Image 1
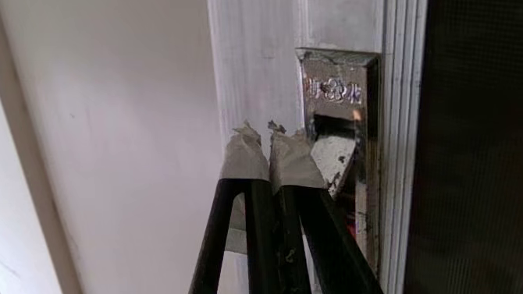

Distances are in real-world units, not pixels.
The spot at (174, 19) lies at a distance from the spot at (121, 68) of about 12.6cm.
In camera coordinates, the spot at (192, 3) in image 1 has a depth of 45.4cm.
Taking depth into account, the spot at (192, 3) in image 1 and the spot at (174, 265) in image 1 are 36.1cm apart.
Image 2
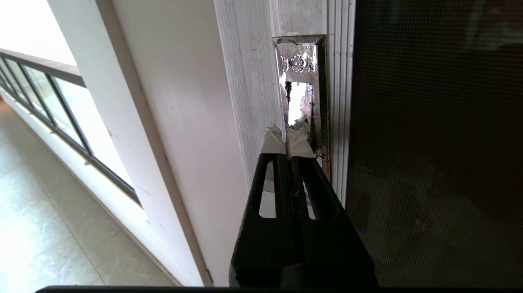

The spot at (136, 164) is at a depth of 100.4cm.
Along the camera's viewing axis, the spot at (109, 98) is 87.2cm out.
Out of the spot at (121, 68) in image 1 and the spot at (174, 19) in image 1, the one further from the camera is the spot at (121, 68) in image 1.
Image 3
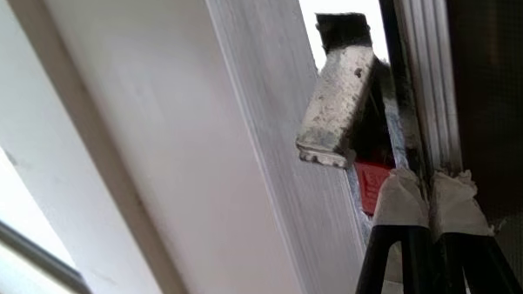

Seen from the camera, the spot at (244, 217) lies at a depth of 67.6cm.
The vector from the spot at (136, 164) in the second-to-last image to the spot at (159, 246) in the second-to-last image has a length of 68.6cm.
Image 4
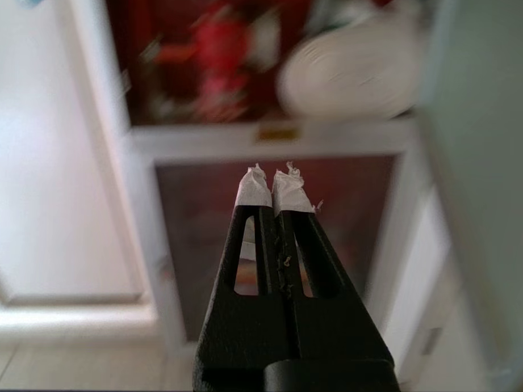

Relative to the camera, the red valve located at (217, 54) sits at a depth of 71.6cm.
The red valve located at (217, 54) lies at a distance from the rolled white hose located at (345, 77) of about 25.7cm.
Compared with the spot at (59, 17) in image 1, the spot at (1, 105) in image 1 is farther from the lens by 16.0cm.
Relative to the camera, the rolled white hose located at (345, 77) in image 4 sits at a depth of 74.2cm.
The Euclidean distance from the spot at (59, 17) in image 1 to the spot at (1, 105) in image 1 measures 24.6cm.
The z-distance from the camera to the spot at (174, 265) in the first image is 66.7cm.
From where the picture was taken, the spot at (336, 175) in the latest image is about 83.8cm away.
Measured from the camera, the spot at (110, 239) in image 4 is 118.2cm away.
